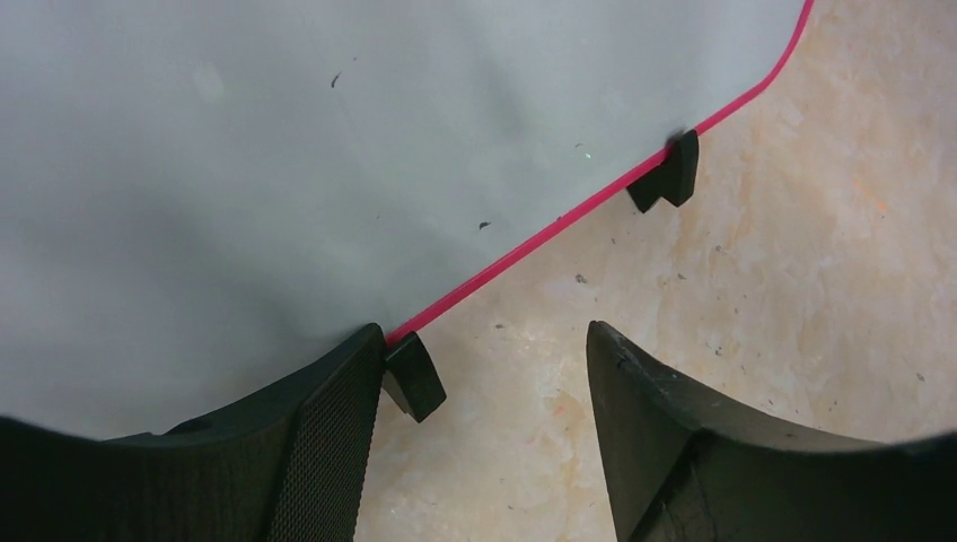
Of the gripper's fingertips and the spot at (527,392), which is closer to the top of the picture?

the gripper's fingertips

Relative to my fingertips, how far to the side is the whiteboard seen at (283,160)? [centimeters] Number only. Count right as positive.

-4.4

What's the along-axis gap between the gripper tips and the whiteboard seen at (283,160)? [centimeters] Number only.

0.5

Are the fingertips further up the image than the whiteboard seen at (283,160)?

no

